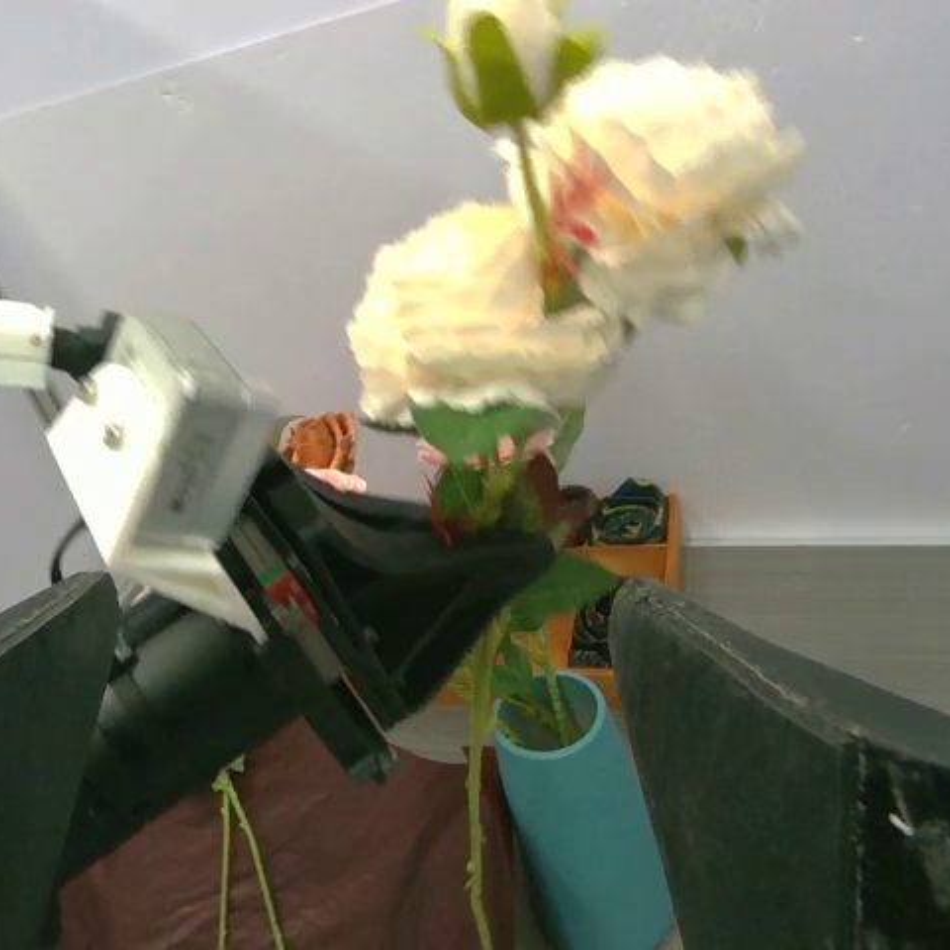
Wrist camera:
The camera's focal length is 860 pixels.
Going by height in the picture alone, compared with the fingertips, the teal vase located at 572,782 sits lower.
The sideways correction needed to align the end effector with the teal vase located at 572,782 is 12.1 centimetres right.
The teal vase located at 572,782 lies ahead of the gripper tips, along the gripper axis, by 10.6 centimetres.
